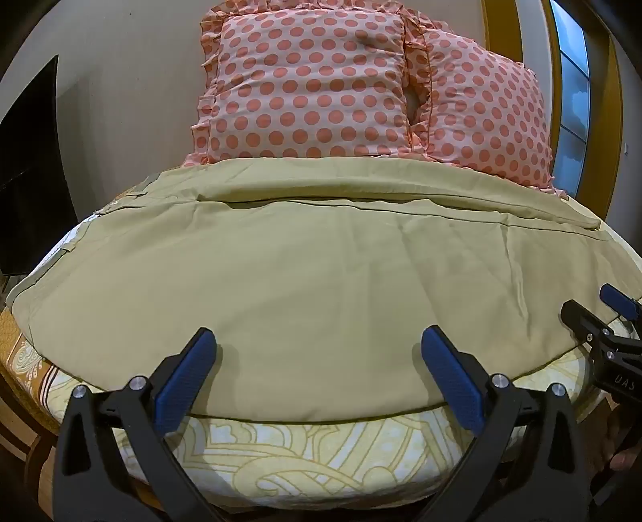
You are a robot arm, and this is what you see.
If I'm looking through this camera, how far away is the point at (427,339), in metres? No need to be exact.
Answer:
It's 0.10 m away.
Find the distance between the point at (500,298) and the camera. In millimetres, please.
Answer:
The point at (500,298) sits about 123 mm away.
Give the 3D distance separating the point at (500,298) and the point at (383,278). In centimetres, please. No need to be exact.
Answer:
Straight line: 8 cm.
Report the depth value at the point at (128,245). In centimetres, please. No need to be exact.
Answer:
It's 18 cm away.
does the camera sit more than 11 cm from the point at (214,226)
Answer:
yes
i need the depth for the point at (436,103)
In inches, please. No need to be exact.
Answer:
Estimated at 17 in.
